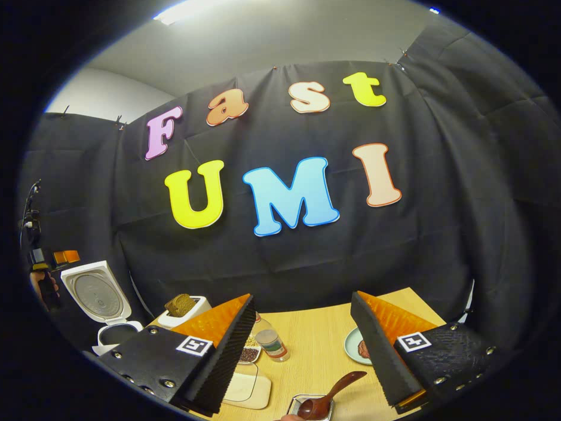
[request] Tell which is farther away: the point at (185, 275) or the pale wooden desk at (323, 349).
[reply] The point at (185, 275) is farther.
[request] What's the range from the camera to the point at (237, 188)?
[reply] It's 31.9 in away.
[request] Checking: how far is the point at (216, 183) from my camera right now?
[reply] Somewhere near 32.1 in.
